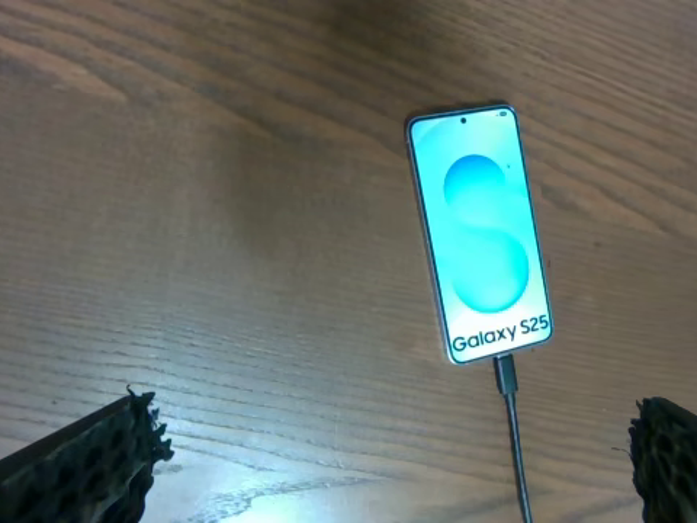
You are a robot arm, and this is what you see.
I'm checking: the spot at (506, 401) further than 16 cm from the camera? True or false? True.
